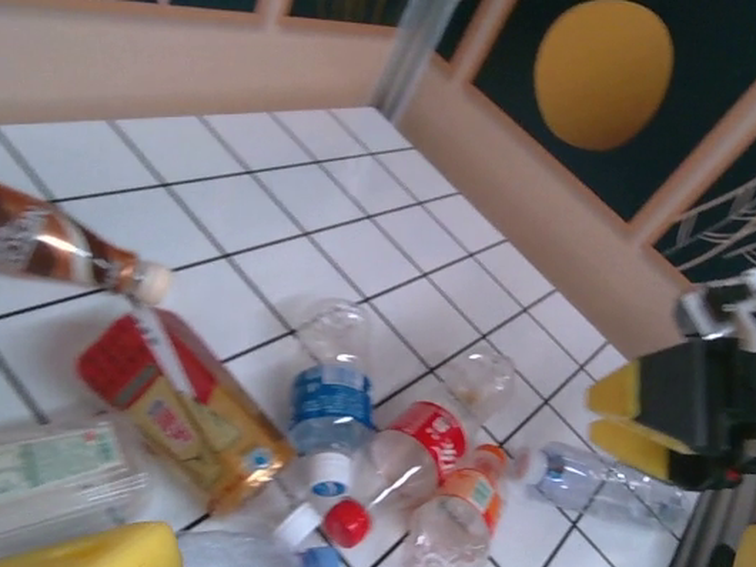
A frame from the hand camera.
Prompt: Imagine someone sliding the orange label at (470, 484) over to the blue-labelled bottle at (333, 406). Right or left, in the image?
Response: left

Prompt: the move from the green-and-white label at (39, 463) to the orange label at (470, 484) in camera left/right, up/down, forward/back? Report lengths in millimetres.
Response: right 231, down 41, forward 125

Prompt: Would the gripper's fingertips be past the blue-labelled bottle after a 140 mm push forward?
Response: no

